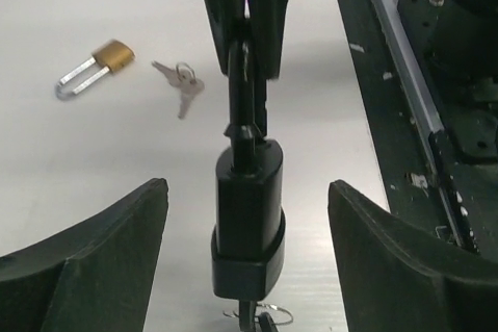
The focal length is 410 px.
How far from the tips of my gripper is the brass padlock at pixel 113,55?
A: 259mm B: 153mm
A

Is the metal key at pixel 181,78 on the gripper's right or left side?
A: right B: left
B

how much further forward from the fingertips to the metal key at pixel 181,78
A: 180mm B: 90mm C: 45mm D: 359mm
A

